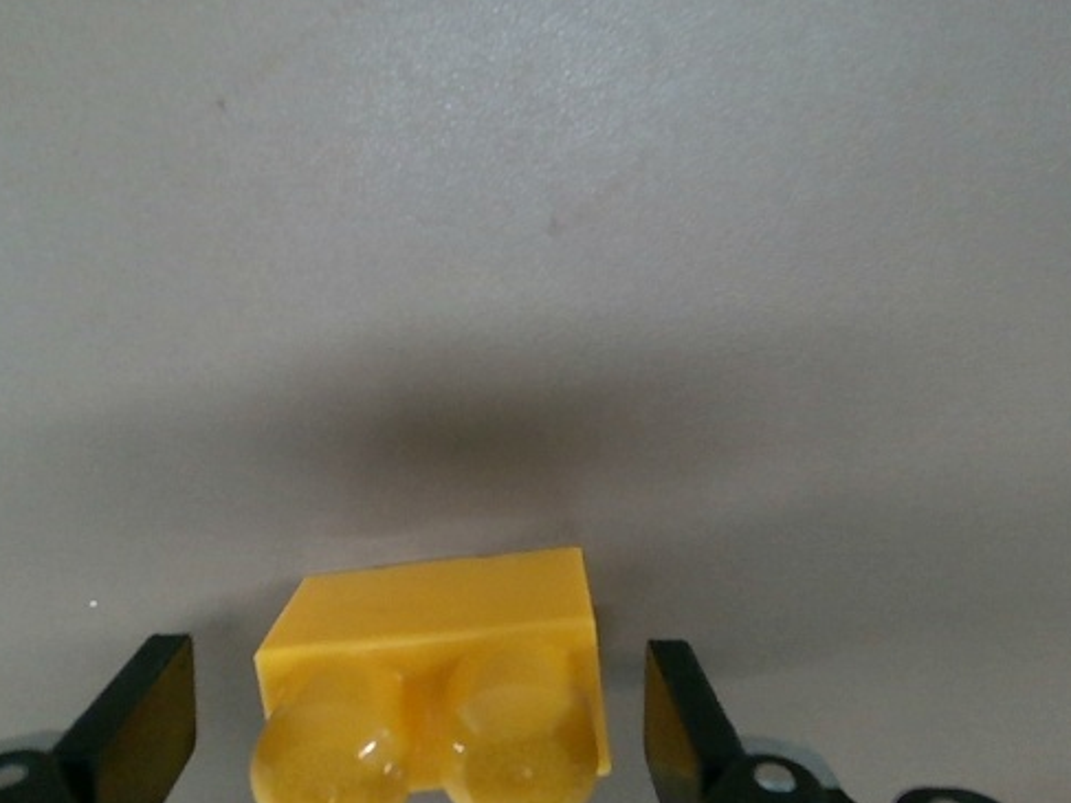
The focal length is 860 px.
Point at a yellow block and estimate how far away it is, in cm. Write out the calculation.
Pixel: (447, 674)
Edges: (269, 717), (600, 684)
Size in the image = sqrt((600 - 269)^2 + (717 - 684)^2) = 333 px
Physical size ≈ 5.7 cm
Depth = focal length * physical size / size in the image = 860 * 5.7 / 333 = 14.7 cm
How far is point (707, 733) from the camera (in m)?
0.119
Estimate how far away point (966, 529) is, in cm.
18.0
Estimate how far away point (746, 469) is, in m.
0.181
